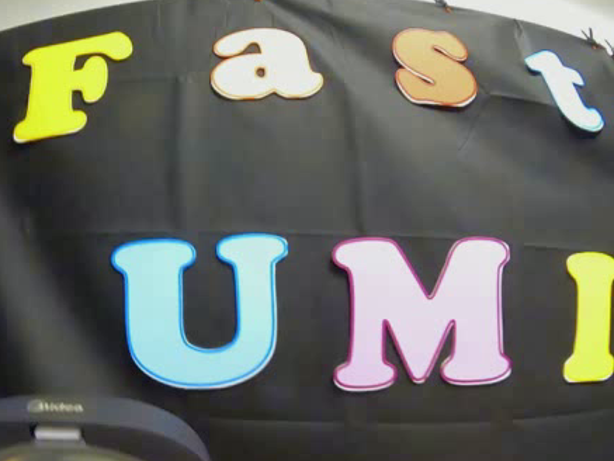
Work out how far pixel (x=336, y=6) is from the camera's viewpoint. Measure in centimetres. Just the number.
102.3
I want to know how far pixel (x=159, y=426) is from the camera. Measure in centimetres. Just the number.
25.3
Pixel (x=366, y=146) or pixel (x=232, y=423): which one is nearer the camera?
pixel (x=232, y=423)
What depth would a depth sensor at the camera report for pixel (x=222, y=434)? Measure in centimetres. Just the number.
74.2
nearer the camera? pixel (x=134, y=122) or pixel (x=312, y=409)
pixel (x=312, y=409)
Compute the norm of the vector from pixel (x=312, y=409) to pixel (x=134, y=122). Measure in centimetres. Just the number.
76.3
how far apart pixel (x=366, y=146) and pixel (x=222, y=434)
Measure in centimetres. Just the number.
70.3
